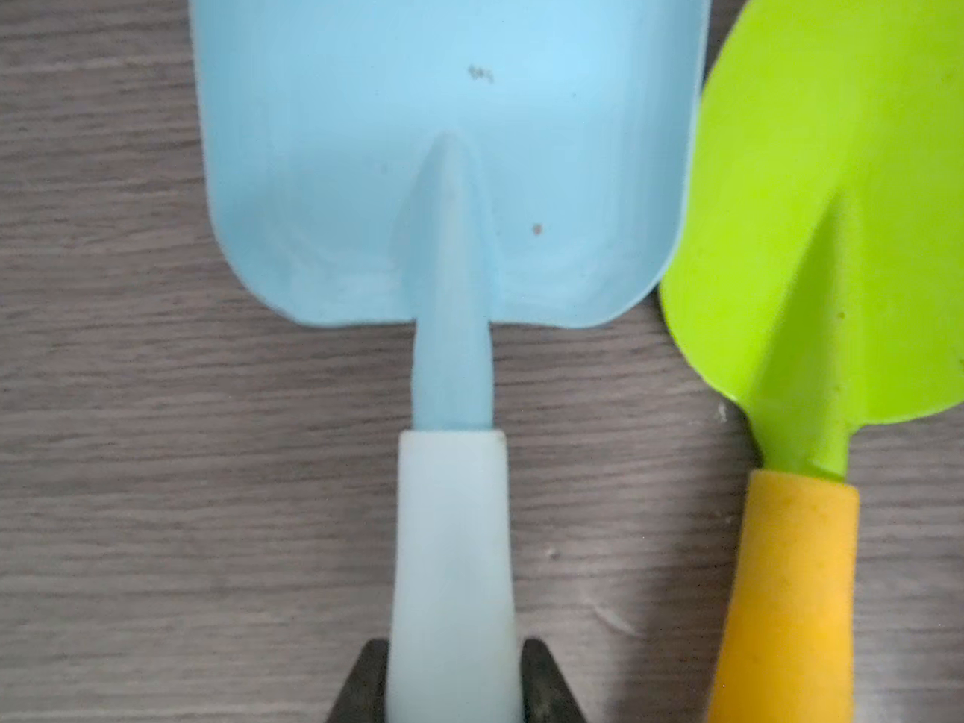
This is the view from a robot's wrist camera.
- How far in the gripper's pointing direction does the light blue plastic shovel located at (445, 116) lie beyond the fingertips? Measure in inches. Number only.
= 1.7
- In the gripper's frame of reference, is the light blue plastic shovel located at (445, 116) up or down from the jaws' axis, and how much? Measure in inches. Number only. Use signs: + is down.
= -3.5
